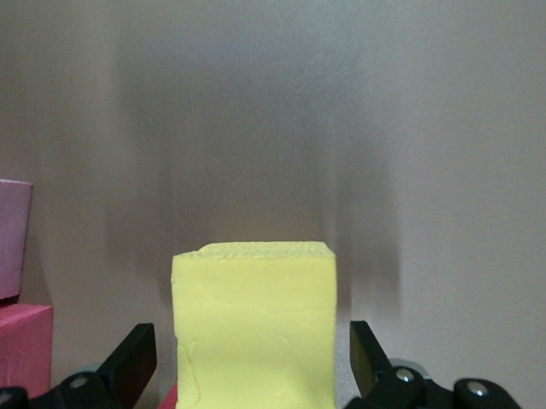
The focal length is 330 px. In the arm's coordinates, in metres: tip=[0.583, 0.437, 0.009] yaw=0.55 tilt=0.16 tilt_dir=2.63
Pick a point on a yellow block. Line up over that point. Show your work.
Yellow block: at (254, 302)
Going straight down, the gripper lands at: (253, 325)
Gap right in the image: about 0.007 m
Gap up in the image: about 0.025 m
Image right, in the arm's axes = (cos(yaw), sin(yaw)) = (cos(0.55), sin(0.55)) = (0.853, 0.523)
Image up, in the arm's axes = (-sin(yaw), cos(yaw)) = (-0.523, 0.853)
Move = gap right * image right + gap up * image up = 0.007 * (0.853, 0.523) + 0.025 * (-0.523, 0.853) = (-0.007, 0.025) m
New position = tip + move = (0.583, 0.437) + (-0.007, 0.025) = (0.576, 0.462) m
Length of the move = sqrt((-0.007)^2 + 0.025^2) = 0.026 m
Lined up before moving (within 0.02 m)? 0.026 >= 0.02, so no
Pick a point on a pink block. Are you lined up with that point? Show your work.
Pink block: at (14, 192)
Going straight down, the gripper lands at: (253, 325)
Gap right in the image: about -0.129 m
Gap up in the image: about 0.069 m
Image right, in the arm's axes = (cos(yaw), sin(yaw)) = (cos(0.55), sin(0.55)) = (0.853, 0.523)
Image up, in the arm's axes = (-sin(yaw), cos(yaw)) = (-0.523, 0.853)
Move = gap right * image right + gap up * image up = -0.129 * (0.853, 0.523) + 0.069 * (-0.523, 0.853) = (-0.146, -0.009) m
New position = tip + move = (0.583, 0.437) + (-0.146, -0.009) = (0.437, 0.428) m
Length of the move = sqrt((-0.146)^2 + (-0.009)^2) = 0.146 m
Lined up (within 0.02 m)? 0.146 >= 0.02, so no
